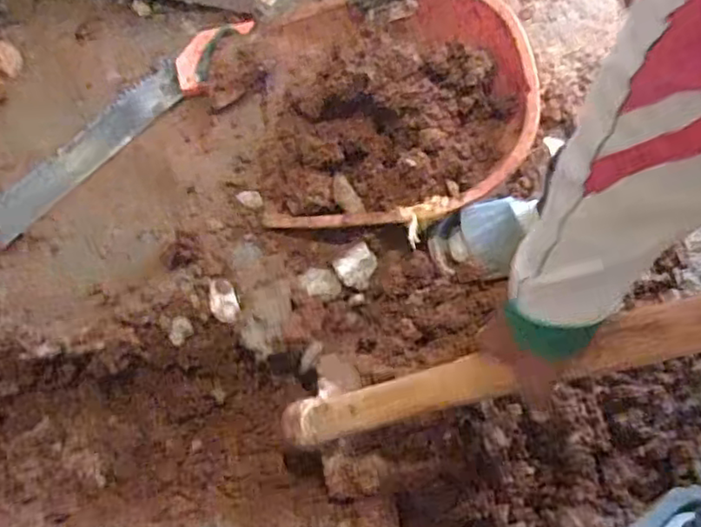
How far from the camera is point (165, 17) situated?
3.537 ft

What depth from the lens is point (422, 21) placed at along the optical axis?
999 mm

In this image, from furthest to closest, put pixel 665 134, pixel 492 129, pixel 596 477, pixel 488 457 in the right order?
pixel 492 129 → pixel 596 477 → pixel 488 457 → pixel 665 134

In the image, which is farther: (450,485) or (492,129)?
(492,129)

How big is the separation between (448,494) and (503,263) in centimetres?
32.1

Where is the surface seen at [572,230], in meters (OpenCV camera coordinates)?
(0.136, -0.021, 0.393)

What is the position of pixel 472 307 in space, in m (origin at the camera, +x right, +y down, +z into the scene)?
(0.162, 0.058, 0.855)

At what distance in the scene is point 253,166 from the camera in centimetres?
98.4

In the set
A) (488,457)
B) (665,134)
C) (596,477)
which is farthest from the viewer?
(596,477)

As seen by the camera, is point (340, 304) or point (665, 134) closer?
point (665, 134)

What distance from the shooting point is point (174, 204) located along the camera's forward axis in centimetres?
95.4

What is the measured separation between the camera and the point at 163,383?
951mm

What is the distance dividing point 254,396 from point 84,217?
0.368m

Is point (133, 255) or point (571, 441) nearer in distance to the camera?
point (571, 441)

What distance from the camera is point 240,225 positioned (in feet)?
3.098

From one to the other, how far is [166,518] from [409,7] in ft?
2.774

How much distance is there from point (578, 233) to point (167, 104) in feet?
2.562

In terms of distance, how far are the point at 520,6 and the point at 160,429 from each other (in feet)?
3.112

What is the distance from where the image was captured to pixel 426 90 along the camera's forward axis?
0.897 meters

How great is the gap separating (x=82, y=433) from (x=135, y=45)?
630mm

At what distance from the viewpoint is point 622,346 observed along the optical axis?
1.471 feet

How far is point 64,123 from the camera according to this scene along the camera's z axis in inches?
38.71

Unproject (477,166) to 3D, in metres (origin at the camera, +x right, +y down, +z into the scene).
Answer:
(0.182, -0.140, 0.915)
